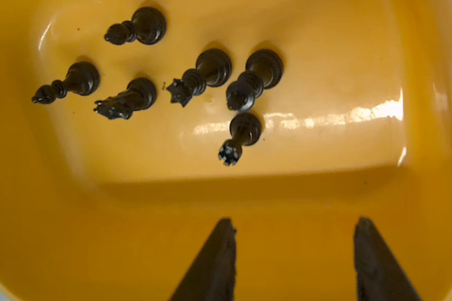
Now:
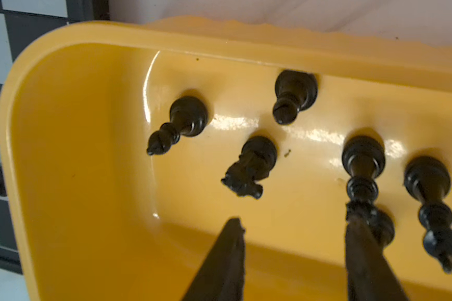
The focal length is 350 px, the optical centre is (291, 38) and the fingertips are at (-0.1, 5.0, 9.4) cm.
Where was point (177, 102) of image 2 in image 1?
[70, 68]
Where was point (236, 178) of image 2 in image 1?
[104, 104]
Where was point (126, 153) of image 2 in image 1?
[47, 126]
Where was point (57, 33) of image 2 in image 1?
out of view
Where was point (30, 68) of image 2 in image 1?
out of view
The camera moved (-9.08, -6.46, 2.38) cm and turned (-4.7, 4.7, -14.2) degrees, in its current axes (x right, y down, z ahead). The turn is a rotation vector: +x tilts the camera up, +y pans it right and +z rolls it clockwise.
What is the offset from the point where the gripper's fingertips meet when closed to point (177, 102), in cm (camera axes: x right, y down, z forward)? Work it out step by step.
Match in image 1: (70, 68)
Lens distortion: small
Without the rotation = (70, 68) rotated by (4.7, -4.7, 14.2) degrees = (30, -22)
Shift in x = 30 - 177 = -147 px
Pixels from centre = 30 - 291 = -261 px
Depth = (focal length · move right - pixels from centre · move ahead) / shift = (350 · (-9.08) - (-261) · 2.38) / (-147) = (-3178 - (-621.18)) / (-147) = -2556.82 / (-147) = 17.4 cm
Right of the camera ≈ -5.7 cm
Down from the camera ≈ 3.0 cm
Offset = (right, down, depth) - fingertips = (-5.7, 3.0, 17.4) - (-0.1, 5.0, 9.4) = (-5.6, -2.0, 8.0) cm
Between the fingers? no
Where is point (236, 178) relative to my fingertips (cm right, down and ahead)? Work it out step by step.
Match in image 1: (104, 104)
Lens distortion: small
Without the rotation = (104, 104) rotated by (4.7, -4.7, 14.2) degrees = (59, 24)
Shift in x = 59 - 236 = -177 px
Pixels from centre = 59 - 291 = -232 px
Depth = (focal length · move right - pixels from centre · move ahead) / shift = (350 · (-9.08) - (-232) · 2.38) / (-177) = (-3178 - (-552.16)) / (-177) = -2625.84 / (-177) = 14.8 cm
Right of the camera ≈ -2.4 cm
Down from the camera ≈ 5.6 cm
Offset = (right, down, depth) - fingertips = (-2.4, 5.6, 14.8) - (-0.1, 5.0, 9.4) = (-2.3, 0.6, 5.4) cm
Between the fingers? no
